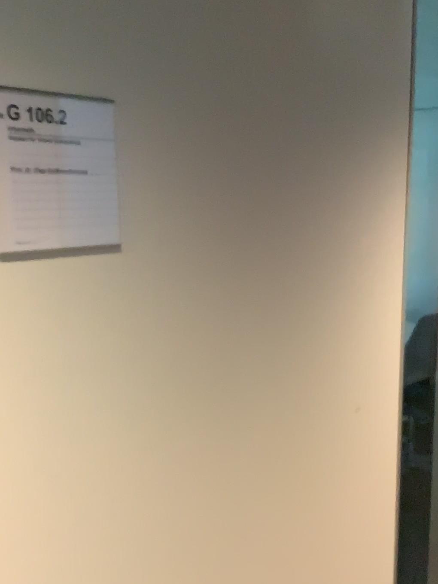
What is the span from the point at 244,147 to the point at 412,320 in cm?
113

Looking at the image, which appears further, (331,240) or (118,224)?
(331,240)

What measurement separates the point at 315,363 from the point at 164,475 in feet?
1.60

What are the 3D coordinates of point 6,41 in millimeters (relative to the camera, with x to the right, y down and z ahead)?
(-273, -322, 893)

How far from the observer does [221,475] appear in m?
1.31

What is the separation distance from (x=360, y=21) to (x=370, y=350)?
76 cm

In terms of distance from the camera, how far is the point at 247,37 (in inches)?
49.5

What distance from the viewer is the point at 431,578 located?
94.8 inches

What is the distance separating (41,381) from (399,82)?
1205 mm

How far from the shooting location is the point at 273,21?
4.30 feet

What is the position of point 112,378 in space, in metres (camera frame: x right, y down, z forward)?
(-0.17, 0.14, 1.08)

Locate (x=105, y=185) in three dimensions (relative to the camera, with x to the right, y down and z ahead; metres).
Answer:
(-0.17, -0.16, 1.03)

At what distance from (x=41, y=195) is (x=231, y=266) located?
1.43ft

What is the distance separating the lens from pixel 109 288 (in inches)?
41.8

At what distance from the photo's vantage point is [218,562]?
1.32 m

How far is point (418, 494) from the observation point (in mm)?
3281

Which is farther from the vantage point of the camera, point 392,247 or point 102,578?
point 392,247

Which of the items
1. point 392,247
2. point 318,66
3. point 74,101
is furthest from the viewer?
point 392,247

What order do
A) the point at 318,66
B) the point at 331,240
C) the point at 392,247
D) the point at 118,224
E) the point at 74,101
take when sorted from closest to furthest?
1. the point at 74,101
2. the point at 118,224
3. the point at 318,66
4. the point at 331,240
5. the point at 392,247

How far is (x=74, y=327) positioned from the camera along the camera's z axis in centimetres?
101

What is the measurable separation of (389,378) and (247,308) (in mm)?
638

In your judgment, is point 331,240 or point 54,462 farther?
point 331,240

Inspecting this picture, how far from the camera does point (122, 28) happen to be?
104 centimetres
